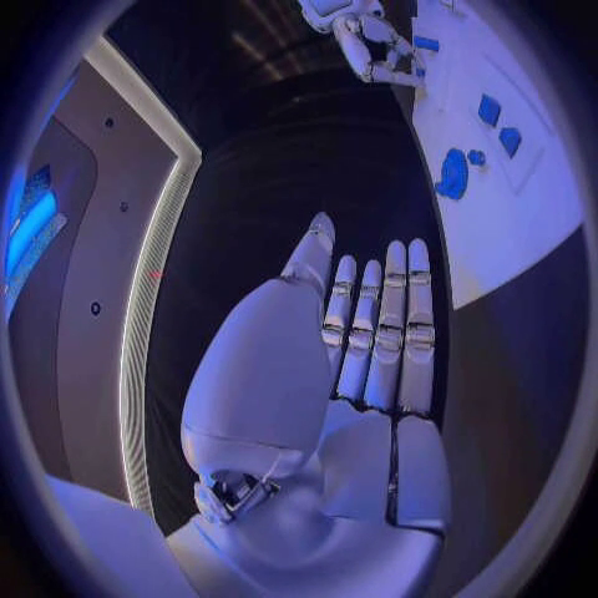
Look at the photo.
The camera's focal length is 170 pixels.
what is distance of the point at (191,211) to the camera Approximately 42.6 inches
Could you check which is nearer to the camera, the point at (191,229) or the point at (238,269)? The point at (238,269)
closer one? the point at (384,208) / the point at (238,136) The point at (384,208)
